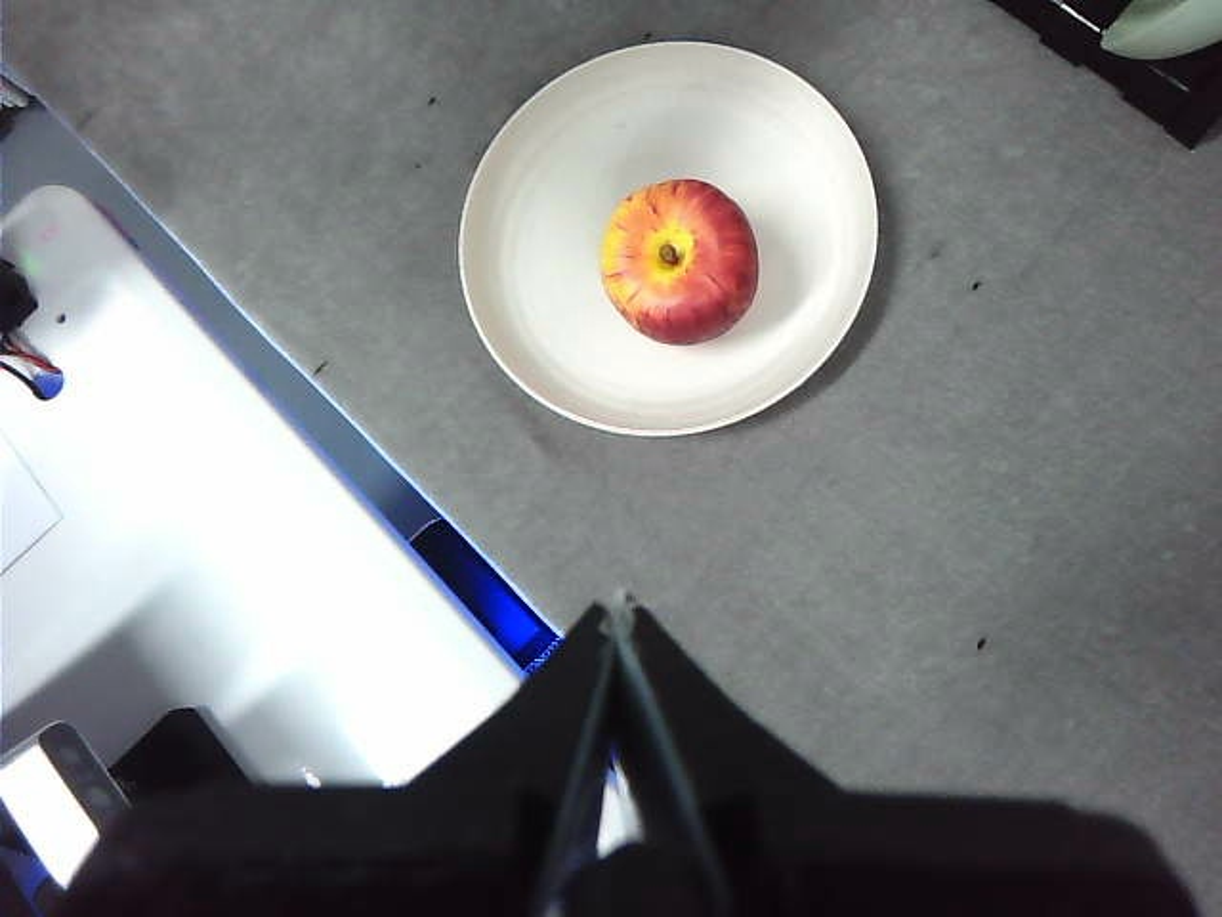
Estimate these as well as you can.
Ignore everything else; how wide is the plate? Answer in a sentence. The plate measures 0.20 m across.
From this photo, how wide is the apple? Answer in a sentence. For the apple, the width is 0.07 m.
